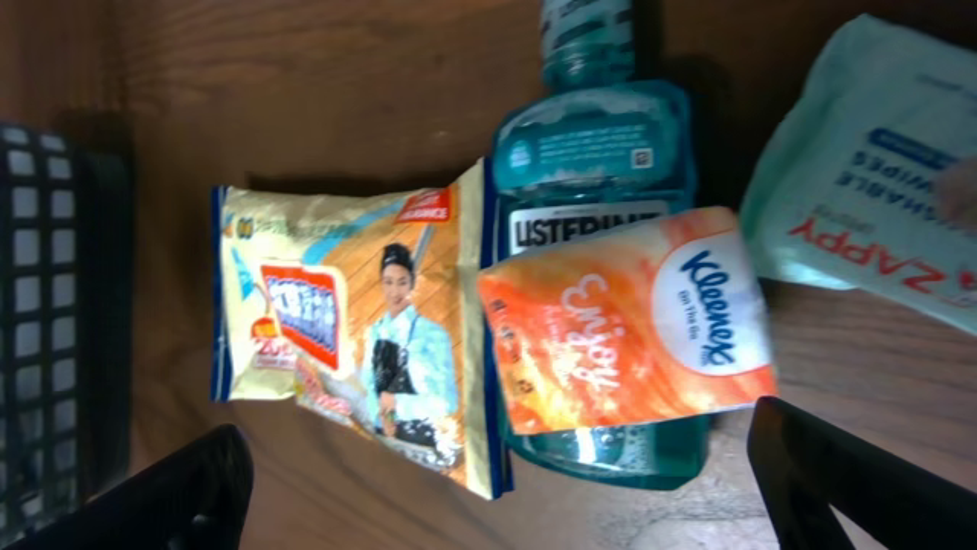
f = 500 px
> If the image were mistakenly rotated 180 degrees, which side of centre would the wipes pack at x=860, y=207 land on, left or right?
Left.
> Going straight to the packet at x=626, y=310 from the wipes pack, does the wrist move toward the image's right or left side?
Left.
